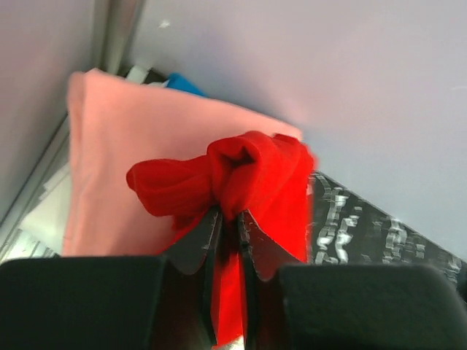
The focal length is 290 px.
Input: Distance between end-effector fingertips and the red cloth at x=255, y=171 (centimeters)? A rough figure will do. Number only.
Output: 3
